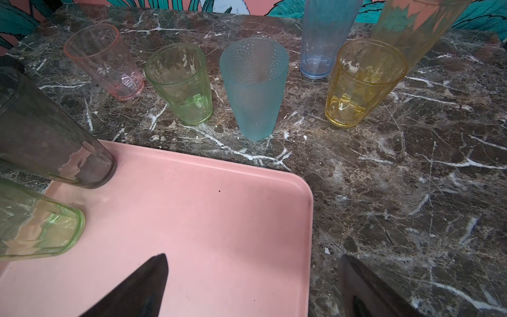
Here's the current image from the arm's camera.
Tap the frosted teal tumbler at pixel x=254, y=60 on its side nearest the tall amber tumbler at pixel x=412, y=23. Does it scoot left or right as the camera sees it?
left
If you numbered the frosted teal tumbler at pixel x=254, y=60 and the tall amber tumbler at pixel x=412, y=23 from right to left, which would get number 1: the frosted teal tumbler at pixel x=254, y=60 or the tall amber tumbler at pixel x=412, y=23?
the tall amber tumbler
